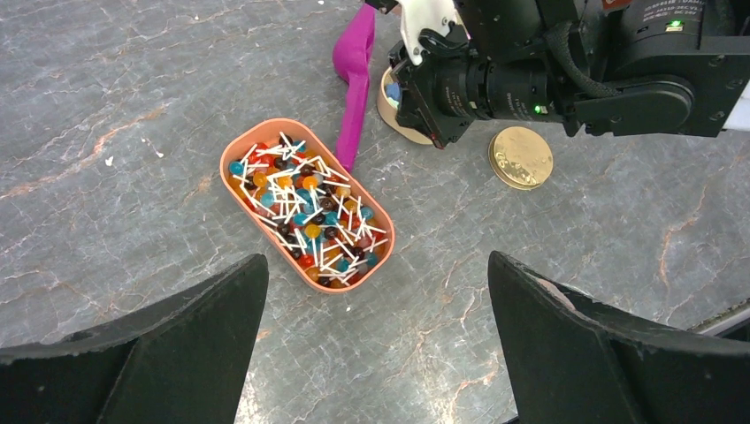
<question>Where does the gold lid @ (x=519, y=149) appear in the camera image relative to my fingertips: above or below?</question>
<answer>Above.</answer>
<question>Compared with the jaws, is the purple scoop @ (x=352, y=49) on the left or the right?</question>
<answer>Left.</answer>
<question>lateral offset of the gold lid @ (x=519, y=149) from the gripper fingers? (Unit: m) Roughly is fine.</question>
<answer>0.18 m right.</answer>
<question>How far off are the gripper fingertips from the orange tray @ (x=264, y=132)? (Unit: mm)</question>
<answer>297 mm.</answer>
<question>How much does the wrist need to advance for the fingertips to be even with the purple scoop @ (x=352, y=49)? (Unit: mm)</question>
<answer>333 mm.</answer>
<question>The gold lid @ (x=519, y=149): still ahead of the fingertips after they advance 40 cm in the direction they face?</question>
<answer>No.</answer>
